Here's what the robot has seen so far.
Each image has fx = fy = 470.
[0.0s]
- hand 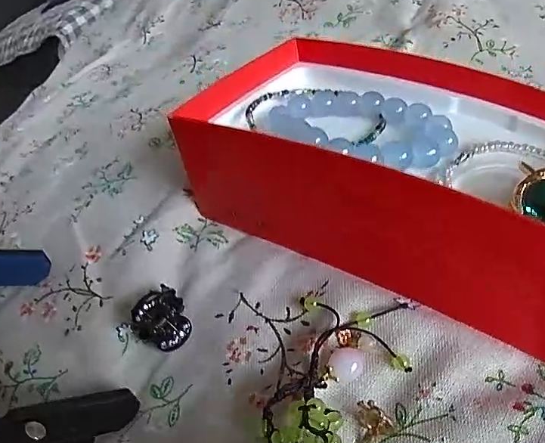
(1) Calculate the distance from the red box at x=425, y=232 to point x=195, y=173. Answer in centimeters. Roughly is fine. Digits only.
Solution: 11
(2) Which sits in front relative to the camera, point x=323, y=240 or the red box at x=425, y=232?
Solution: red box at x=425, y=232
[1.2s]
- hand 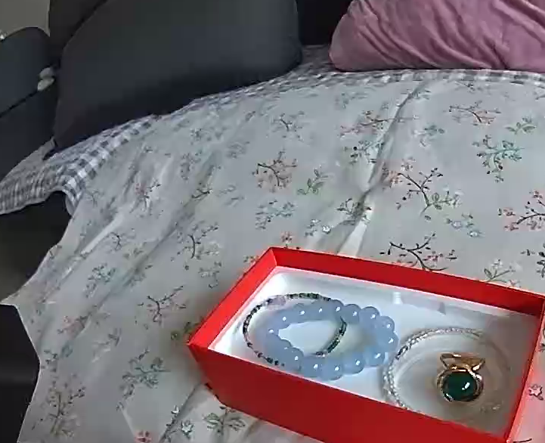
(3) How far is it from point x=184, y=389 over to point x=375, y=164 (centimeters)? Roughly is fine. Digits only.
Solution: 27
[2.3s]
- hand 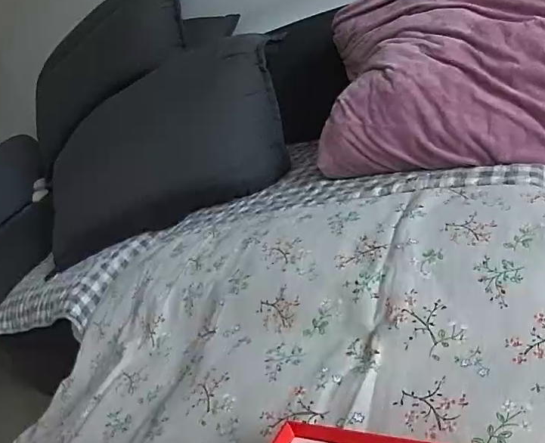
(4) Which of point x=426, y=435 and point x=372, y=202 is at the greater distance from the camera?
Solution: point x=372, y=202
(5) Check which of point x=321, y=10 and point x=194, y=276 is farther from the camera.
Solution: point x=321, y=10
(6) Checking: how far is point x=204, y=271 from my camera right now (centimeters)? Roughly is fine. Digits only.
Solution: 63
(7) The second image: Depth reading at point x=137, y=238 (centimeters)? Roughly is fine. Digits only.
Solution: 55
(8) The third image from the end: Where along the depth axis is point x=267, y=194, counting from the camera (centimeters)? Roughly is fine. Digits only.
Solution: 18
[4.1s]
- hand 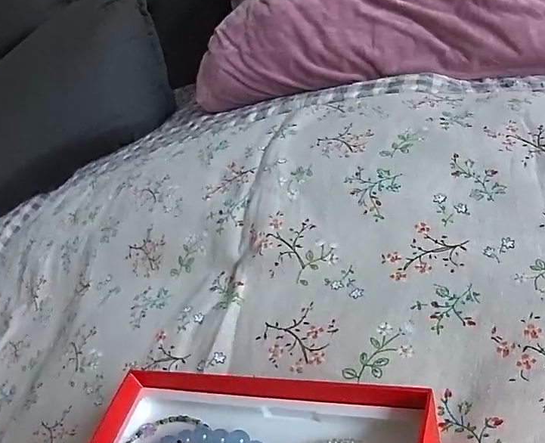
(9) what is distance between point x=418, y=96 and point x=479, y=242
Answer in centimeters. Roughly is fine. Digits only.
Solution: 21
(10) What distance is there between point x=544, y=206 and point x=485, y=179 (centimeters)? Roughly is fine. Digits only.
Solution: 5
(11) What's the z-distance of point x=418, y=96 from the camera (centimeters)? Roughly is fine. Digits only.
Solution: 45
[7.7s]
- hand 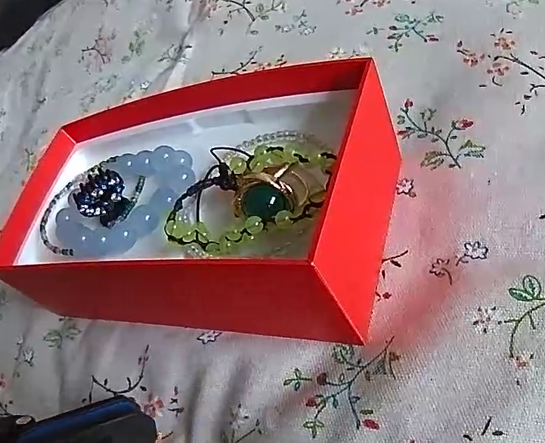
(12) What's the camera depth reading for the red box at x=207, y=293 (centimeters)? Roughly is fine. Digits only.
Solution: 16
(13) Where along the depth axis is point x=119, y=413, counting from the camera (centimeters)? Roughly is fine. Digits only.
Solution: 16
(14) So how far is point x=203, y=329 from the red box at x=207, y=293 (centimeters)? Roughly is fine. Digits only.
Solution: 4
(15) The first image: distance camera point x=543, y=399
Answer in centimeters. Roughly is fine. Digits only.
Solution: 13
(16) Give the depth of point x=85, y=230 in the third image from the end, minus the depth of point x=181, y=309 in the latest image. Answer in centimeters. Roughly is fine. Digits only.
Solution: 79
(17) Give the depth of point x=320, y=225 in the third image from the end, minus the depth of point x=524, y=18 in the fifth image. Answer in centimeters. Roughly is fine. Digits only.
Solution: 35
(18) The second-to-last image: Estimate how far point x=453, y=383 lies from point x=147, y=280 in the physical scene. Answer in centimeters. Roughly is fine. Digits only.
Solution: 30
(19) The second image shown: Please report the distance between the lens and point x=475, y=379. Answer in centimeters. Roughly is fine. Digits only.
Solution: 19
